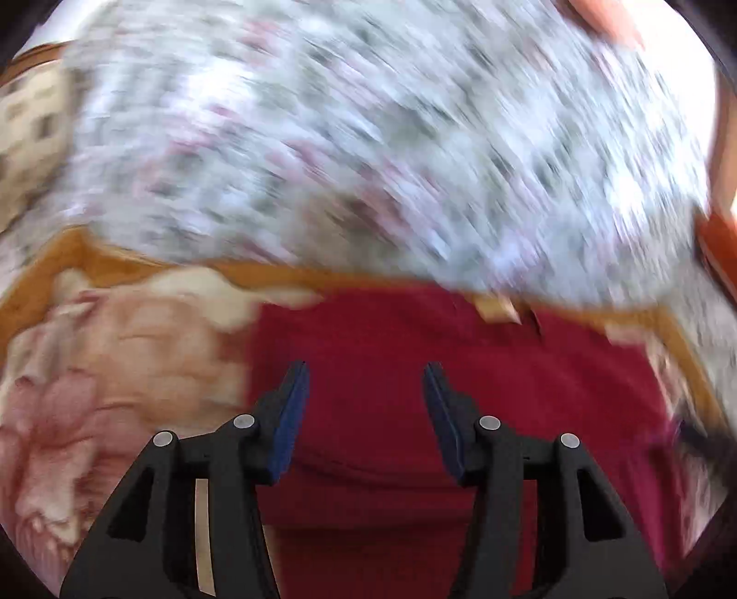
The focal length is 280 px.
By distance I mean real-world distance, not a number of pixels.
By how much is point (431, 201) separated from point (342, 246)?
0.346 feet

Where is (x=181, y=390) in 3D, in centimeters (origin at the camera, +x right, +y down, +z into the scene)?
(-13.0, 6.2, 16.3)

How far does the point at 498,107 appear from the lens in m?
0.25

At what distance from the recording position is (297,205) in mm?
275

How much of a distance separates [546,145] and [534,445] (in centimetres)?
36.3

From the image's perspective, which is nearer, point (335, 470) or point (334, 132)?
point (335, 470)

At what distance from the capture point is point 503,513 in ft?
0.14

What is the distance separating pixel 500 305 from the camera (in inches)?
11.42

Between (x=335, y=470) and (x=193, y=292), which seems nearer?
(x=335, y=470)

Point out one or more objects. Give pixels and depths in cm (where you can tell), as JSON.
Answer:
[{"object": "floral blanket", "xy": [115, 392]}, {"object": "red garment", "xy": [392, 392], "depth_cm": 18.2}, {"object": "flowered cushion", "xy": [368, 138], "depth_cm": 25.8}]

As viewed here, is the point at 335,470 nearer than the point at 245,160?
Yes

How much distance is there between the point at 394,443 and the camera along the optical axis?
15.3cm

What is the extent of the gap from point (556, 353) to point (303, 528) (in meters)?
0.27

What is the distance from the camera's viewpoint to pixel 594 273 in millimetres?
314

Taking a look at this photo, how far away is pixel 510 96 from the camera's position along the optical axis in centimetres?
24.8

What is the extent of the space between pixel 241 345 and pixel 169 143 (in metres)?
0.26

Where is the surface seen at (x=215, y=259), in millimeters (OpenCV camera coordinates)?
(-173, -50, 295)

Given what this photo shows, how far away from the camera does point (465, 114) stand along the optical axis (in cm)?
25.5
